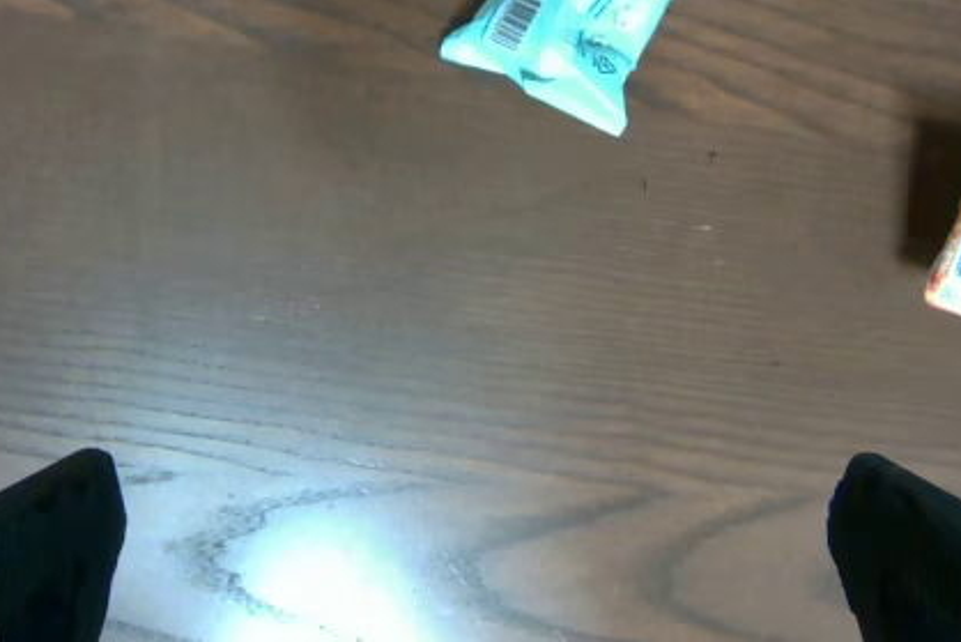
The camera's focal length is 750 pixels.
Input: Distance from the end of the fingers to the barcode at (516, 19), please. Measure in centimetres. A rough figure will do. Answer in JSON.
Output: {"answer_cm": 25}
